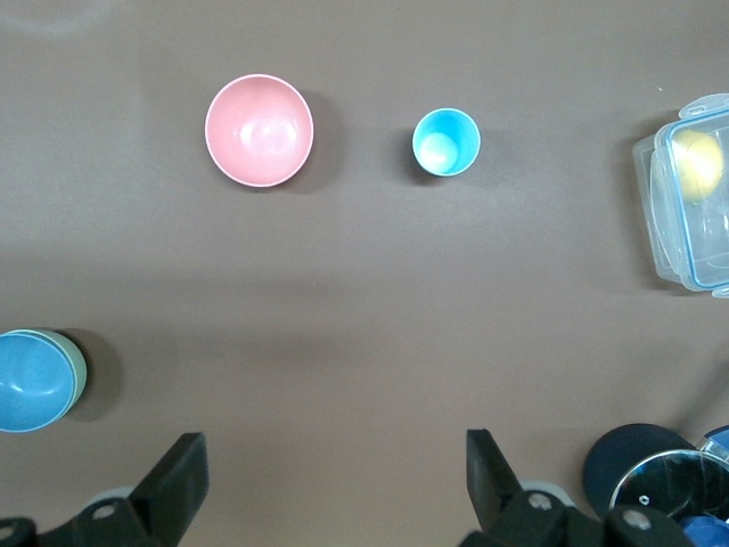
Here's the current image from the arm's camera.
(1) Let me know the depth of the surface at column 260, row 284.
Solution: Close to 61.4 cm.
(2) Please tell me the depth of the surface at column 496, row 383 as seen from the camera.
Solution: It's 61.4 cm away.
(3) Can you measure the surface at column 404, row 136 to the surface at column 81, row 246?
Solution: I'd say 47.9 cm.
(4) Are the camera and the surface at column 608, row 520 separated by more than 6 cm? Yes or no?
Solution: yes
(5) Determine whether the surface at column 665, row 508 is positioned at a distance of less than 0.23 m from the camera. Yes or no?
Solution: no
